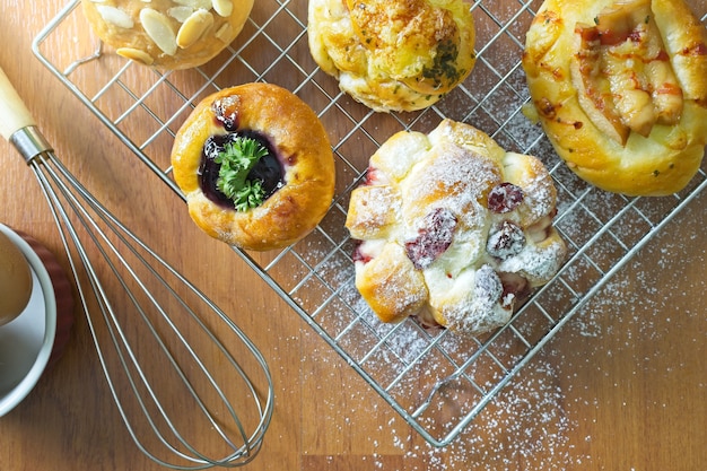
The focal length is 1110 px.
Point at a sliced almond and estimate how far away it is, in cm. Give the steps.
Pixel: (159, 29)
Endpoints: (143, 8), (174, 53)
Size in the image = √((174 - 143)² + (53 - 8)²) = 55 px
Real size ≈ 2.5 cm
Depth = focal length · real size / size in the image = 1110 · 2.5 / 55 = 50.5 cm
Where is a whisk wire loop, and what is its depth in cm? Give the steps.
Pixel: (151, 314)
Endpoints: (26, 131), (243, 463)
Size in the image = √((243 - 26)² + (463 - 131)²) = 397 px
Real size ≈ 20.1 cm
Depth = focal length · real size / size in the image = 1110 · 20.1 / 397 = 56.2 cm
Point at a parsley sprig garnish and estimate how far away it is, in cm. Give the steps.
Pixel: (239, 172)
Endpoints: (238, 137), (243, 210)
Size in the image = √((243 - 238)² + (210 - 137)²) = 73 px
Real size ≈ 3.3 cm
Depth = focal length · real size / size in the image = 1110 · 3.3 / 73 = 50.2 cm
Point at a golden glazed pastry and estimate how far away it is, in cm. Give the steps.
Pixel: (452, 228)
Endpoints: (350, 233), (551, 226)
Size in the image = √((551 - 350)² + (233 - 226)²) = 201 px
Real size ≈ 9.1 cm
Depth = focal length · real size / size in the image = 1110 · 9.1 / 201 = 50.3 cm
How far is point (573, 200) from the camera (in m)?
0.552
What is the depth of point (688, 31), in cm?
51.2
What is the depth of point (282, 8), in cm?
54.9
